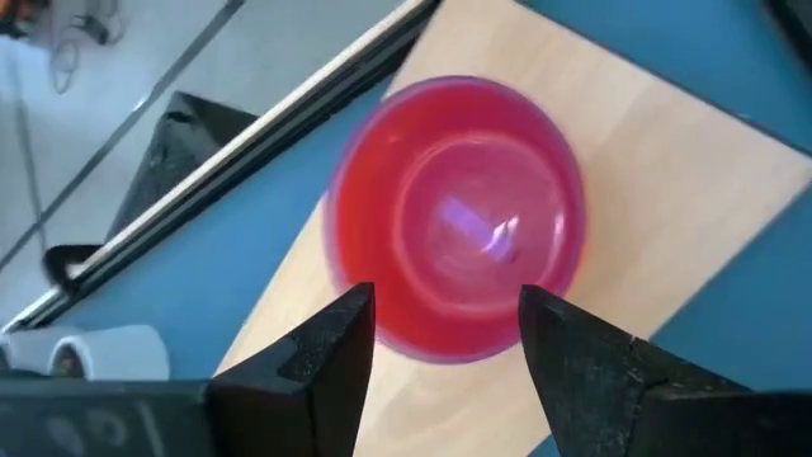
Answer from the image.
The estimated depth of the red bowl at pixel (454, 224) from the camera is 22 centimetres.
